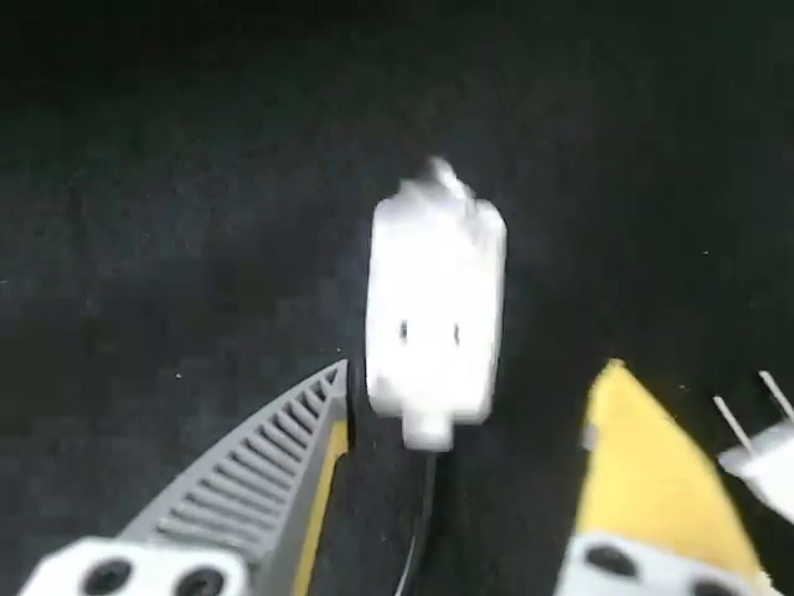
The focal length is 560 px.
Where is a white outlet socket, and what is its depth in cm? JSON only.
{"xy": [436, 304], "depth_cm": 12.4}
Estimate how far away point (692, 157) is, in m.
0.140
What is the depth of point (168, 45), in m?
0.153
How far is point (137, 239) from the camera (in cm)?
15.0
